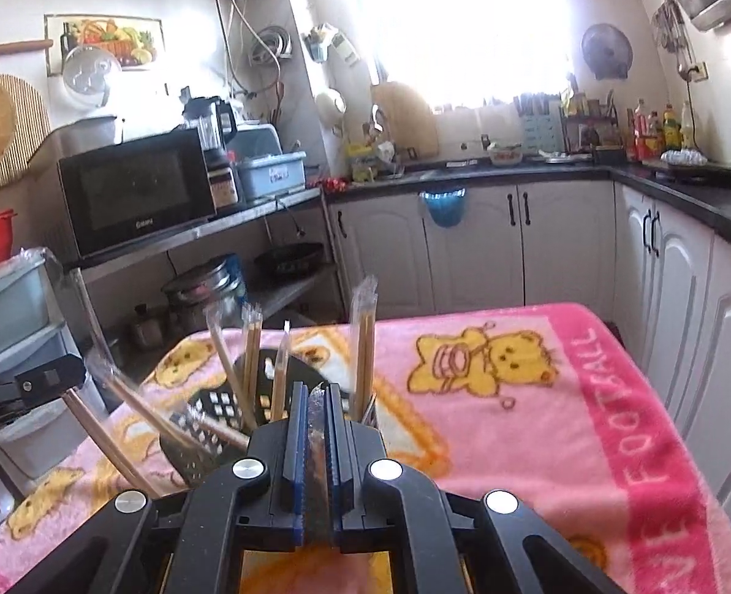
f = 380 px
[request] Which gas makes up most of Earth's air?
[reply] Nitrogen
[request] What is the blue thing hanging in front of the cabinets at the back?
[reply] It is a blue bowl-shaped container hanging from the counter's edge.
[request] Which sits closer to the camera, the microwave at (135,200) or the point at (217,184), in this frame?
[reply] microwave at (135,200)
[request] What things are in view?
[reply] Microwave, blender, chopsticks, basket, blanket, cabinets, bottles
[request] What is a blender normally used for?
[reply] It is used to mix or puree food and drinks.
